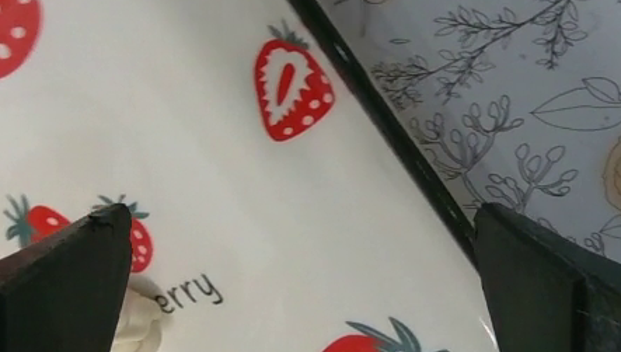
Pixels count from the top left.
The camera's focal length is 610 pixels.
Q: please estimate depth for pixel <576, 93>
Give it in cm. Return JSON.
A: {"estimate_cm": 17.4}
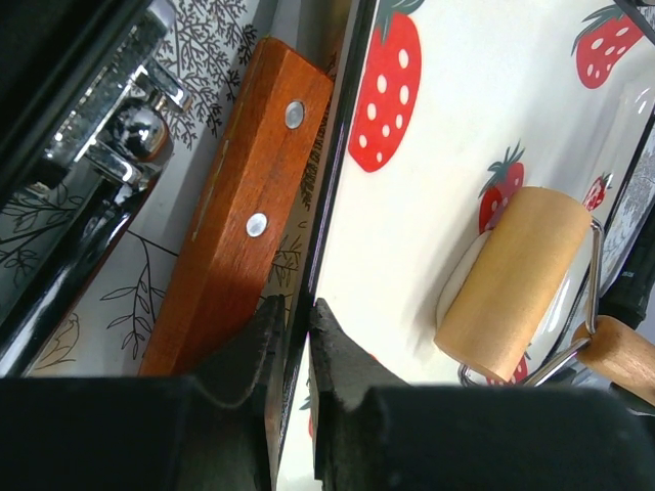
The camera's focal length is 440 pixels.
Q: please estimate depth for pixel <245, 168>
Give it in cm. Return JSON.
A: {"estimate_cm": 10.8}
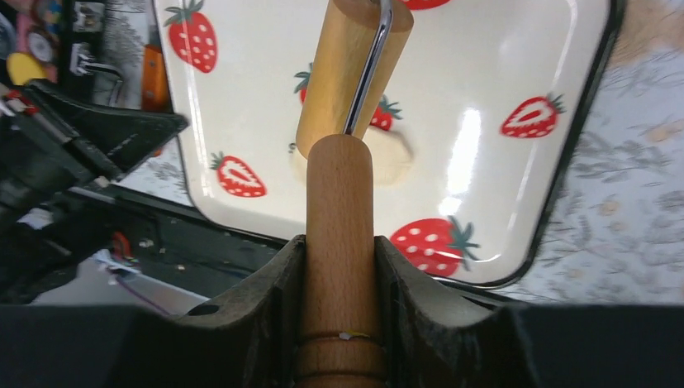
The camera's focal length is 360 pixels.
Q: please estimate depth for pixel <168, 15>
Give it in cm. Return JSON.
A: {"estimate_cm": 32.8}
